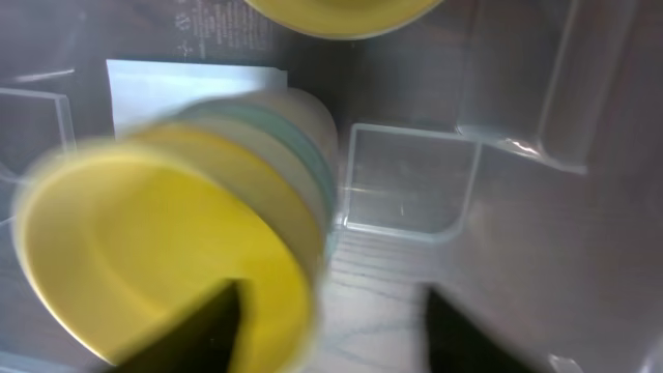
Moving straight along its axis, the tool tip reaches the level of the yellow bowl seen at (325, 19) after 9.0 cm.
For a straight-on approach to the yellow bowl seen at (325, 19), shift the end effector 0.2 cm left and 7.6 cm up.
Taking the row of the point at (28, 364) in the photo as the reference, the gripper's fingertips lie above it.
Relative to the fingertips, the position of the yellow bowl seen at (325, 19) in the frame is higher.
